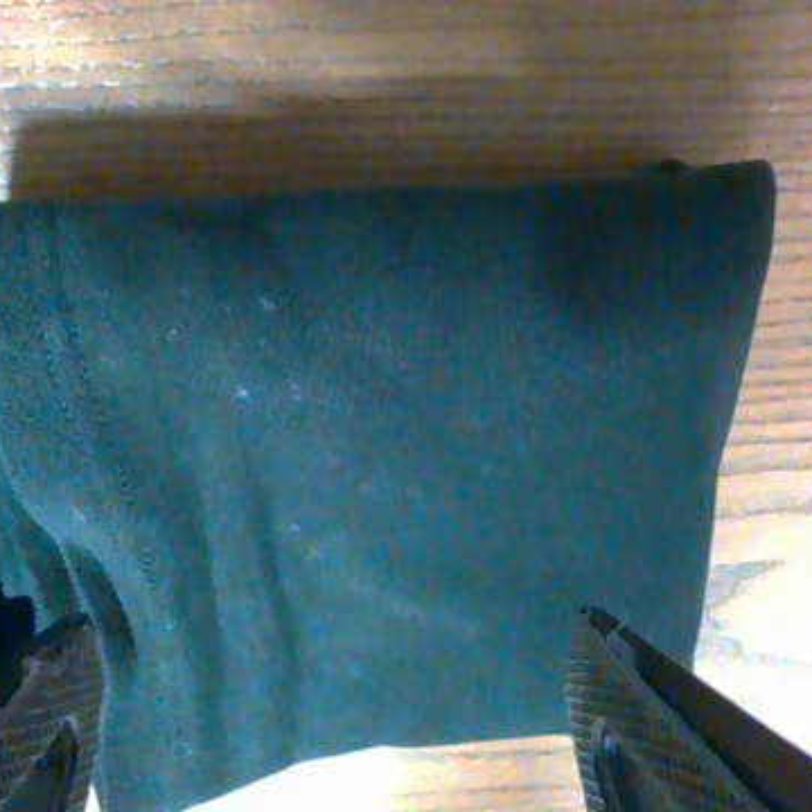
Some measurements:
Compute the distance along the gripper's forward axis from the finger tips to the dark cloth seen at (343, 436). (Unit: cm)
Roughly 5.8 centimetres.

